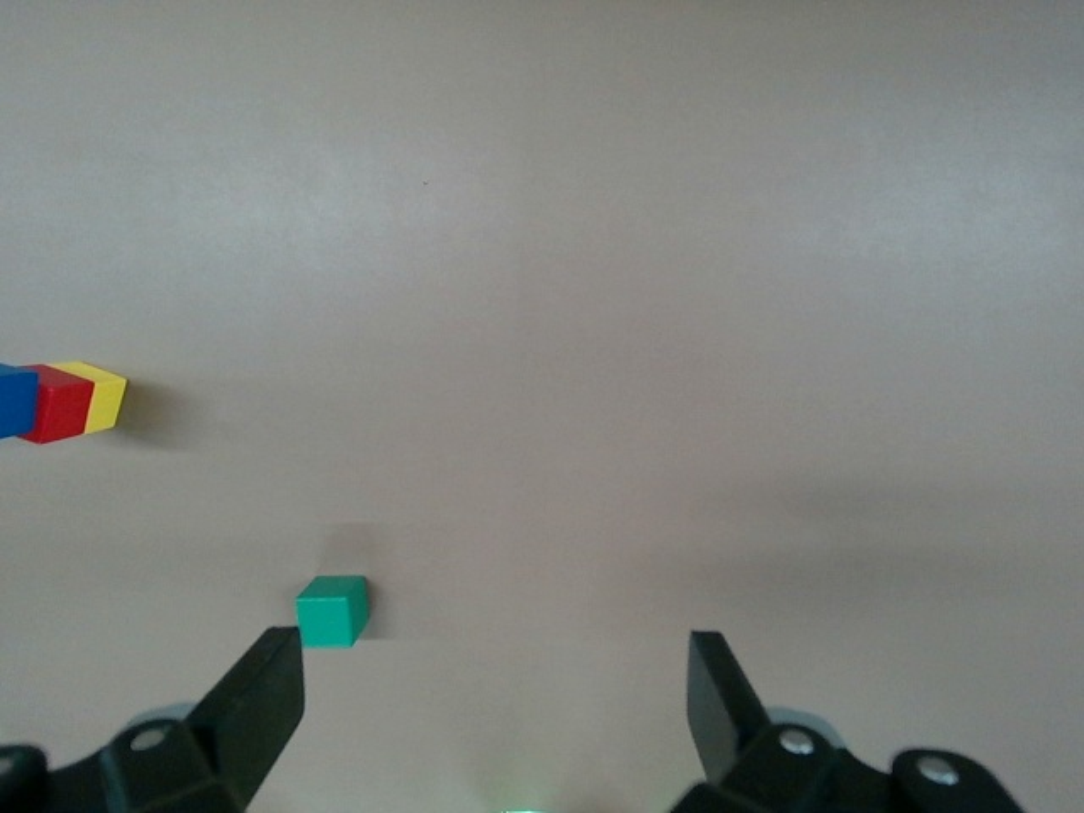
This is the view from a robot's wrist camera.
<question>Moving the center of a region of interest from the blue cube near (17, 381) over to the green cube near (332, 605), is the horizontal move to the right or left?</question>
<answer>Right.</answer>
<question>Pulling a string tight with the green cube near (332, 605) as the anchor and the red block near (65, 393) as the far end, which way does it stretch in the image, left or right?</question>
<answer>Left.</answer>
